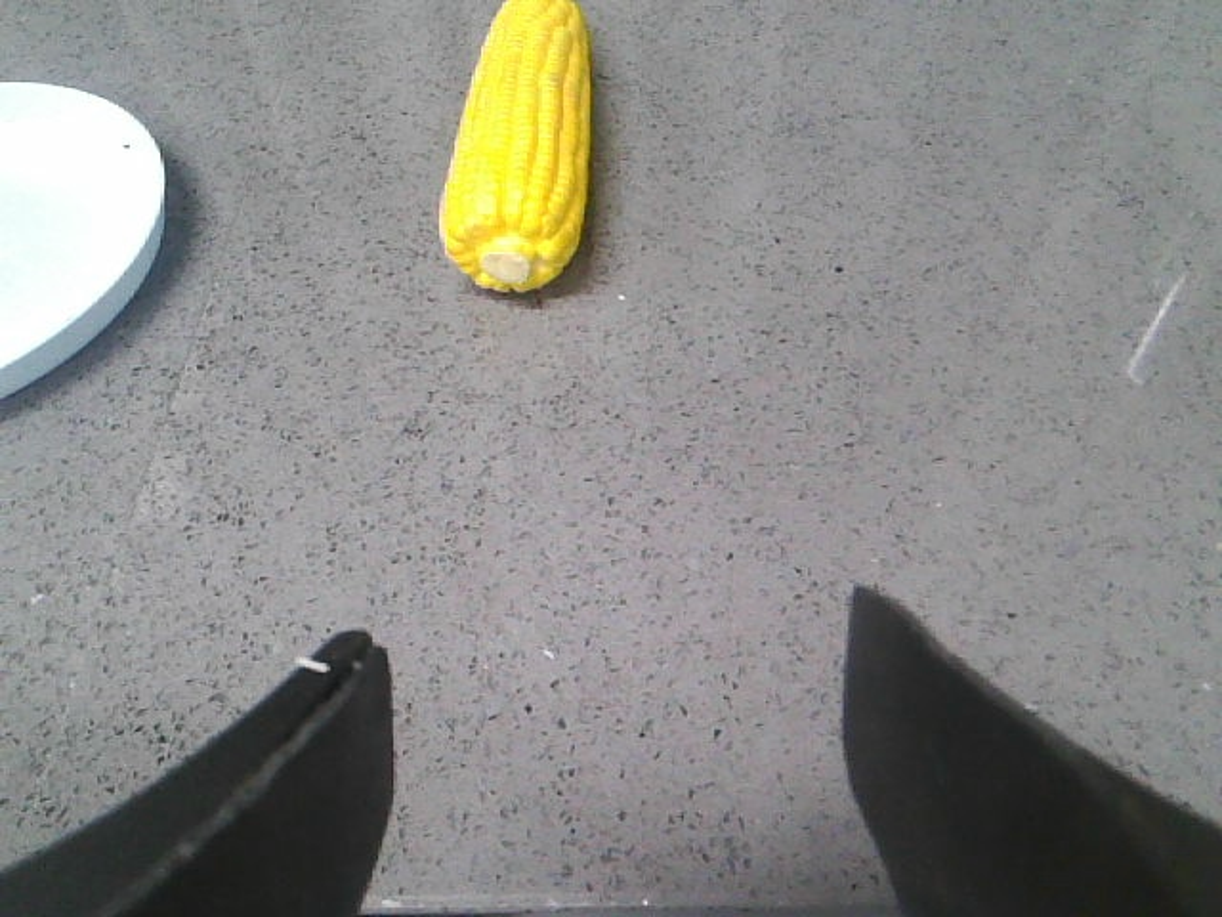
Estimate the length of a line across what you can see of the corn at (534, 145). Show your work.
Actual span ~ 5.0 cm
Edges: (458, 131), (591, 156)
Span in the image = sqrt((591 - 458)**2 + (156 - 131)**2) = 135 px
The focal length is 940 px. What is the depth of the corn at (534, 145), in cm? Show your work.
Depth = focal length * actual span / span in the image = 940 * 5.0 / 135 = 34.8 cm
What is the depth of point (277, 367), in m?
0.335
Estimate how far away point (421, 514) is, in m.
0.297
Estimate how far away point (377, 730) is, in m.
0.109
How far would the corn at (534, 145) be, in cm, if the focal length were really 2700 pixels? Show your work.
Depth = focal length * actual span / span in the image = 2700 * 5.0 / 135 = 100.0 cm
